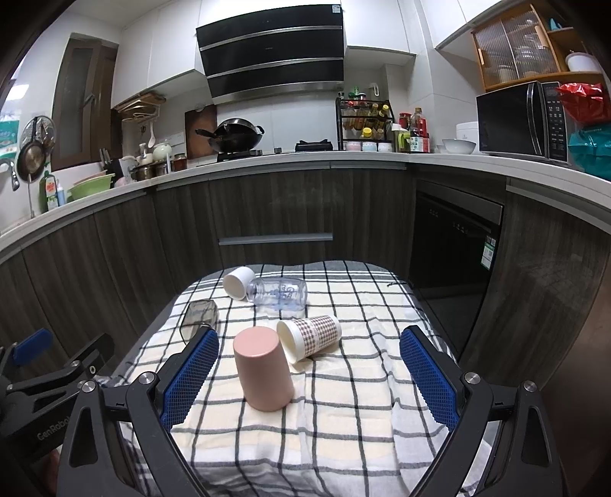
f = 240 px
Input: The point at (280,451) from the point at (316,208), distance in cm?
Output: Around 100.4 cm
Input: The point at (444,392) from the point at (453,306), distance in cm?
Output: Around 80.2 cm
Input: The point at (307,72) from the point at (113,281), distance in cm?
Output: Around 159.3 cm
Input: Distance of the point at (326,104) from the lens in cm?
Output: Around 133.3 cm
Input: nearer the camera? the point at (453,306) or the point at (444,392)
Output: The point at (444,392)
Input: From where this photo was taken, how far away is the point at (307,72) in cm?
Output: Around 112.9 cm
Input: i need the depth for the point at (280,451)
Measure in cm.
Output: Around 21.9 cm
Input: Give me the depth of the point at (113,281). Measure in cm.
Output: Around 80.3 cm
